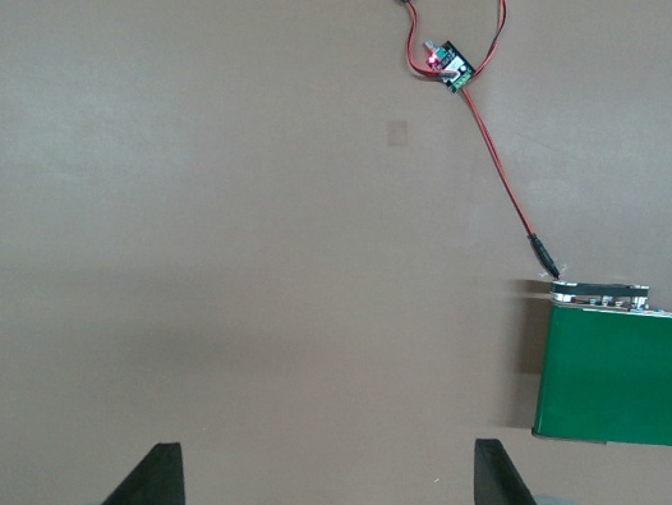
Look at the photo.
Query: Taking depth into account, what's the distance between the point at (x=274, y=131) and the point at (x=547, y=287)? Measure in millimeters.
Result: 378 mm
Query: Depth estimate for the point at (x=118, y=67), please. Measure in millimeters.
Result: 592 mm
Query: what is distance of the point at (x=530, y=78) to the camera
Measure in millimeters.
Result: 565 mm
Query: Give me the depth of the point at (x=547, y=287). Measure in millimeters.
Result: 589 mm
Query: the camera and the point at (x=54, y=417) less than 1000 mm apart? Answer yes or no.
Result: Yes
